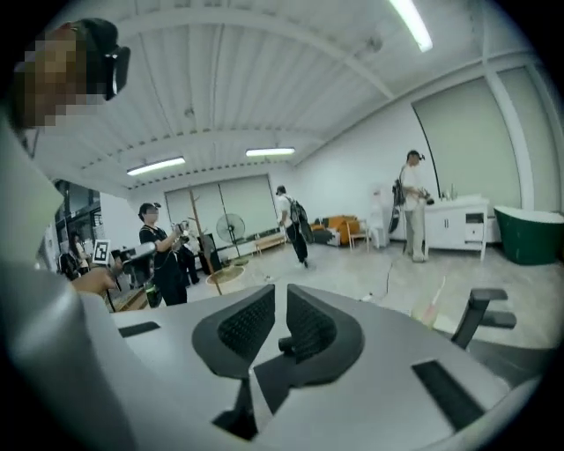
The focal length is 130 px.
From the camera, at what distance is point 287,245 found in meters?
4.255

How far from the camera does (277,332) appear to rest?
3.681 feet

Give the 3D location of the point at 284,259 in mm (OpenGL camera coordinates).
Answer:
(42, -895, -3121)

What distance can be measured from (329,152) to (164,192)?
4.908 metres

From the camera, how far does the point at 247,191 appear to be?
4266 mm

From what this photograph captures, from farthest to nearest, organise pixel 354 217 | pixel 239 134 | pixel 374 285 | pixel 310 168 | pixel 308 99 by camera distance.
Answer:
pixel 310 168 → pixel 354 217 → pixel 239 134 → pixel 308 99 → pixel 374 285

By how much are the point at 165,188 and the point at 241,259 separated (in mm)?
3157

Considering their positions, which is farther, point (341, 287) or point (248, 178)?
point (248, 178)

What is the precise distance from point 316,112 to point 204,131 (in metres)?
2.086

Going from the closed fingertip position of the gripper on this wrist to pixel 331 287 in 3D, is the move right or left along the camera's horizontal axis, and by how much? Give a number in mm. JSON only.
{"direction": "right", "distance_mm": 678}

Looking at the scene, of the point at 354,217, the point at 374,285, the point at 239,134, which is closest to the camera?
the point at 374,285

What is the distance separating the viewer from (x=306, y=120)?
2314 mm

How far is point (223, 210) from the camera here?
3.984 metres

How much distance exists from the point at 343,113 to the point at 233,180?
3.567m

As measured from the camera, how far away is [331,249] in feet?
9.672

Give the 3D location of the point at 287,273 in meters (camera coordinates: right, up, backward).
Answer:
(0.098, -0.961, -2.391)

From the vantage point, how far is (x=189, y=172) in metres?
3.236

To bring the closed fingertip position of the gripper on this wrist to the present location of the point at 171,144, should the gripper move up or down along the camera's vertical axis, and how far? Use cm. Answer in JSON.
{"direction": "up", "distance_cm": 136.3}

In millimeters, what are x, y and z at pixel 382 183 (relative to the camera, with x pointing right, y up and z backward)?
(2071, 794, -2314)

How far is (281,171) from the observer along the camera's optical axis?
4.572 meters

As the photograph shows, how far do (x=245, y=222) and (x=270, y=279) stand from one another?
242.9 centimetres

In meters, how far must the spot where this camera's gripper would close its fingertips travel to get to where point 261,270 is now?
2.859

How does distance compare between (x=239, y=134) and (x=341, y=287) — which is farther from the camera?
(x=239, y=134)

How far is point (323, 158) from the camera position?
3463 mm

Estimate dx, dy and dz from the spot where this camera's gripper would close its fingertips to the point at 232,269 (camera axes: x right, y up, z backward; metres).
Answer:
(-0.805, -0.708, -1.907)

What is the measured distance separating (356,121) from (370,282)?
3014 millimetres

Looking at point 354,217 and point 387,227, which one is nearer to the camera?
point 387,227
